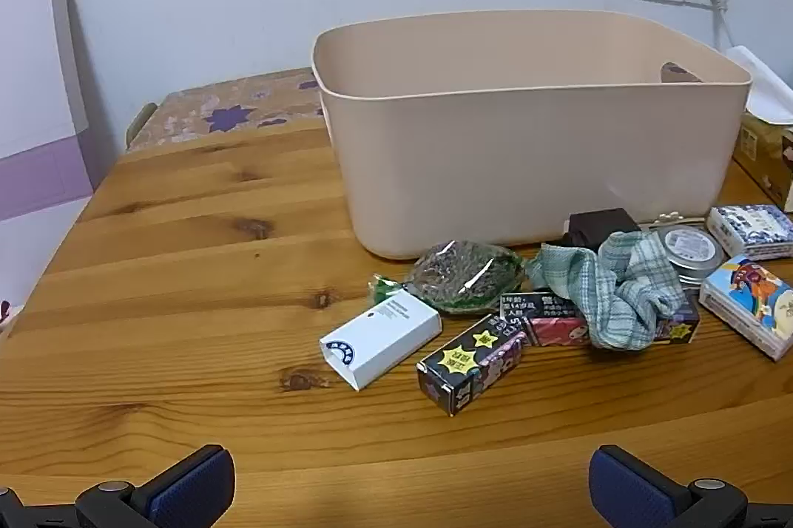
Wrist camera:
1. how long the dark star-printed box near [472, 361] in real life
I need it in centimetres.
I'd say 6.2 cm.
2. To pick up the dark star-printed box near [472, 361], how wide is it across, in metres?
0.030 m or so.
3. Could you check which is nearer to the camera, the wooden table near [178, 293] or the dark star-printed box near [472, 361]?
The dark star-printed box, by the look of it.
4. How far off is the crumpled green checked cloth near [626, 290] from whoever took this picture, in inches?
Roughly 10.1 in.
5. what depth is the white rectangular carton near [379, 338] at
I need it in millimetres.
Somewhere near 289 mm.
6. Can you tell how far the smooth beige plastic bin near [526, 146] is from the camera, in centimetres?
That's 29.4 cm.
